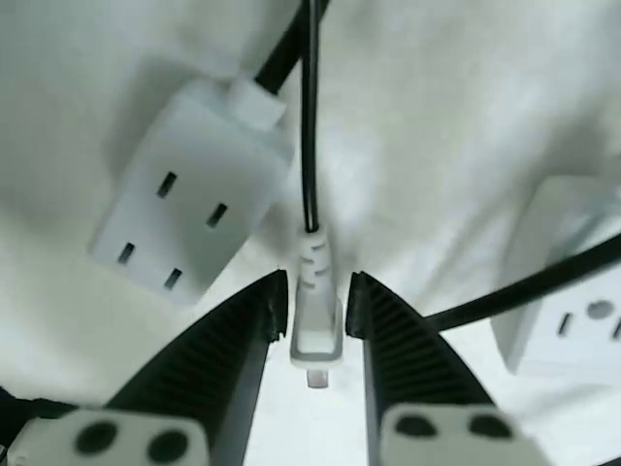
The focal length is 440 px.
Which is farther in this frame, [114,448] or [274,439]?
[274,439]

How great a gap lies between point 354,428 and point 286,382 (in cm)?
3.7

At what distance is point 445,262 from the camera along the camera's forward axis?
126mm

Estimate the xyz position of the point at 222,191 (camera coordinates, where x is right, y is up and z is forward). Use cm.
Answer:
(-1.9, 0.8, 10.1)

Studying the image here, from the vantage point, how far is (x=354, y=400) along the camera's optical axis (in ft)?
0.549

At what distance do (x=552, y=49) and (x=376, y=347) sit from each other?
7.2cm

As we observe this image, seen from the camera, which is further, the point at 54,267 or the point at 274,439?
the point at 274,439

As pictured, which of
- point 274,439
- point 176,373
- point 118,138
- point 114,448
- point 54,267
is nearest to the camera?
point 114,448

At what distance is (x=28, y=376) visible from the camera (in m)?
0.181

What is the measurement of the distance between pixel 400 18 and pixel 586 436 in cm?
16.3

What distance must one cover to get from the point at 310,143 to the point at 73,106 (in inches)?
2.34

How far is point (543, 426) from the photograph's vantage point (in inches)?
6.33

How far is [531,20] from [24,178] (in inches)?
5.17

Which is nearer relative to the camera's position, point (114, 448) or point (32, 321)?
point (114, 448)

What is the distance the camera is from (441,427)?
7.4cm

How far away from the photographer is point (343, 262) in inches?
5.14

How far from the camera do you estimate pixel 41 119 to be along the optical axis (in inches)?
4.43

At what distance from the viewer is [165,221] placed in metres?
0.106

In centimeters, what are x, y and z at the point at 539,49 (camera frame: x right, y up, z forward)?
(4.8, 3.6, 9.1)

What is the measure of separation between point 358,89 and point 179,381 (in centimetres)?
7.3

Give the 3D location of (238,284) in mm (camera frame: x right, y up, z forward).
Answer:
(-21, -19, 141)

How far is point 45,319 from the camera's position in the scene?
0.160m

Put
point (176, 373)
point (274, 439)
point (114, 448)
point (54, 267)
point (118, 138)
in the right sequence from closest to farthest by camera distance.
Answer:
point (114, 448), point (176, 373), point (118, 138), point (54, 267), point (274, 439)
